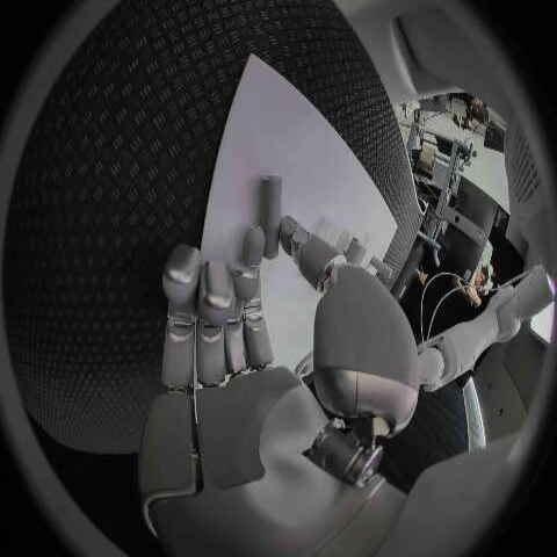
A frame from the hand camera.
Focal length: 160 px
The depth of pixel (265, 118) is 8.4 cm.
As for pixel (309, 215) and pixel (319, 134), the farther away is pixel (309, 215).
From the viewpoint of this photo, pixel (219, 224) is 10.3 cm away.
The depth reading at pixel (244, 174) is 9.6 cm.
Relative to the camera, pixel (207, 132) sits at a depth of 7.3 cm.
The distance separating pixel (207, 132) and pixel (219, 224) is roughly 5.0 cm.
